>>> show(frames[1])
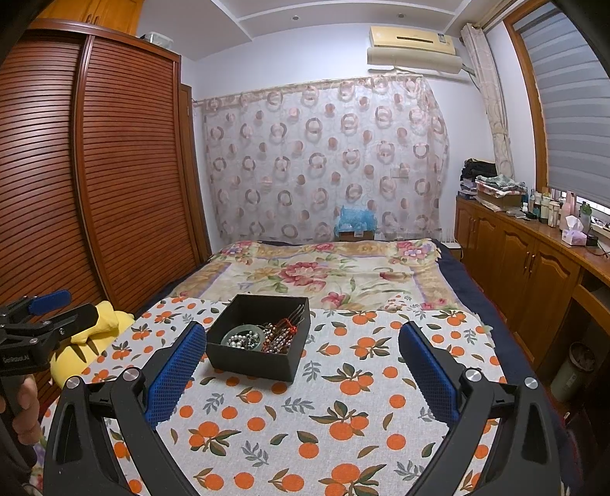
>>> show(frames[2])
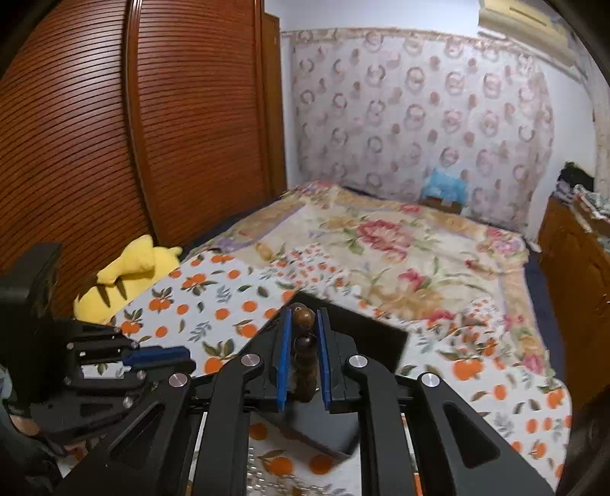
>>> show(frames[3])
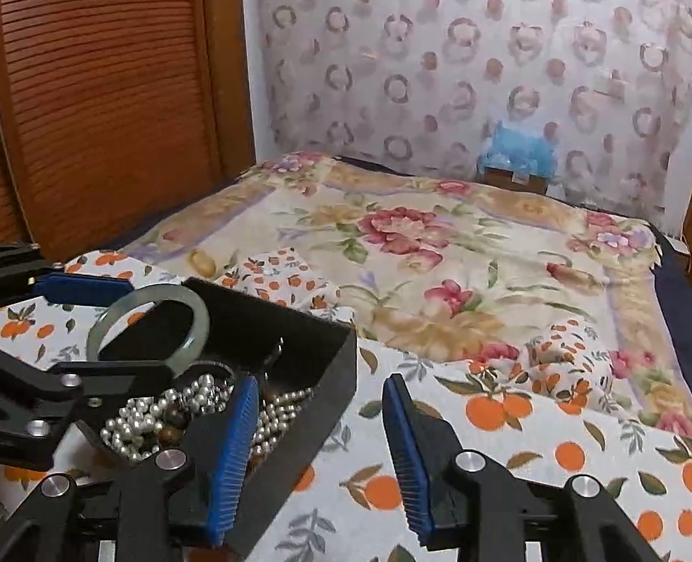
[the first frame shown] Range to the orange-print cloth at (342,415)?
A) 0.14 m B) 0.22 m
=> B
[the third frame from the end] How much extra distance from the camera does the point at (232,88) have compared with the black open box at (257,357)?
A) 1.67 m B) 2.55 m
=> A
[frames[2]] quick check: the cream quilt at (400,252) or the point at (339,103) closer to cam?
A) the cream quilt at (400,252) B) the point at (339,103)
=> A
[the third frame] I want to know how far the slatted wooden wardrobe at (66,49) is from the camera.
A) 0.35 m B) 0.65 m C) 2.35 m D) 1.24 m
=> B
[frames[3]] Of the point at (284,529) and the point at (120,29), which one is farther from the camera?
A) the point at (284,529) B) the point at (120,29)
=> B
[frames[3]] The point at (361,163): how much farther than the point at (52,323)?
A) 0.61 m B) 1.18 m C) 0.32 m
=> B
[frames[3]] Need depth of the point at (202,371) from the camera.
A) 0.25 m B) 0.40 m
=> A
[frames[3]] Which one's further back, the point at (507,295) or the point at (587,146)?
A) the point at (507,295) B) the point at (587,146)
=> B
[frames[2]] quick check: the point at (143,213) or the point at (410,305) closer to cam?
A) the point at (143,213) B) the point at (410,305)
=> B
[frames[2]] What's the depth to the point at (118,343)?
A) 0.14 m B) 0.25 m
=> A
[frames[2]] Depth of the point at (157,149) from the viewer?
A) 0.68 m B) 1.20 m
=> A
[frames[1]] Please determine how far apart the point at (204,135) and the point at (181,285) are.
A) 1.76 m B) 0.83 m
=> A
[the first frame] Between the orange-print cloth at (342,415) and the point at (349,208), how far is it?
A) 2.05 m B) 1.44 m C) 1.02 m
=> A
